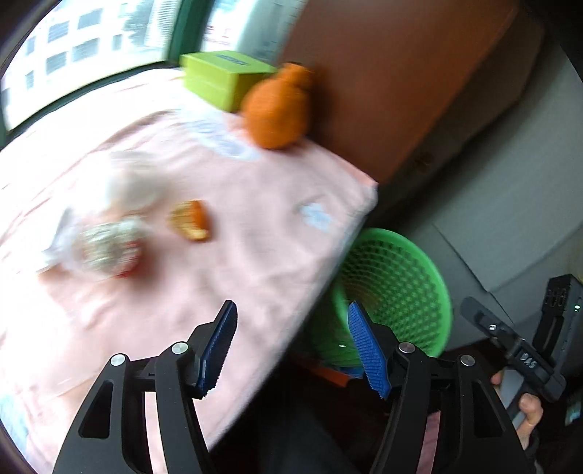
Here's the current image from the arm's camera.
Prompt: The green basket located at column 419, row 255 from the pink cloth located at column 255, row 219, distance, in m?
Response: 0.358 metres

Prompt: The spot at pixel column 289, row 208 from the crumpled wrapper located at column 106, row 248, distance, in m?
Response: 0.217 metres

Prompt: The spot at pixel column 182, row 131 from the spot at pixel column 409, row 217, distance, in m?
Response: 0.717 metres

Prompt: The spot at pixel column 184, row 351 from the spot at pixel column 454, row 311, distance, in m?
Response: 0.962 metres

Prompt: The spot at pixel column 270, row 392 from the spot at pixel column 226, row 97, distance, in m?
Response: 0.513 metres

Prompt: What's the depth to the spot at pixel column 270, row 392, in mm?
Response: 282 millimetres

